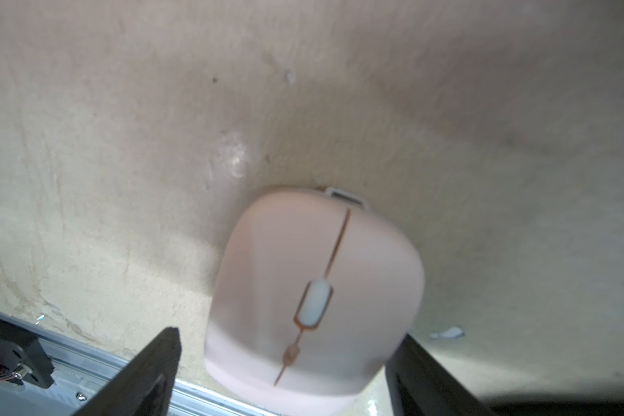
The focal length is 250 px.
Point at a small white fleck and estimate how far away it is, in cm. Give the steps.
Location: (447, 333)
Edges: (433, 339), (462, 330)
Size in the image = sqrt((462 - 433)^2 + (339 - 330)^2) = 30 px
Actual size ≈ 1.0 cm
Distance from the camera = focal length * actual size / size in the image = 250 * 1.0 / 30 = 8.3 cm
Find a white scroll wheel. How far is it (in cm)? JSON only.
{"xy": [315, 304], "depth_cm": 6.6}
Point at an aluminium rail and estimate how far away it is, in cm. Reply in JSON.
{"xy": [87, 365], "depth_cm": 19.1}
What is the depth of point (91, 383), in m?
0.207
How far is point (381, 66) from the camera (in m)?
0.055
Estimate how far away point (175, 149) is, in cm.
7.7
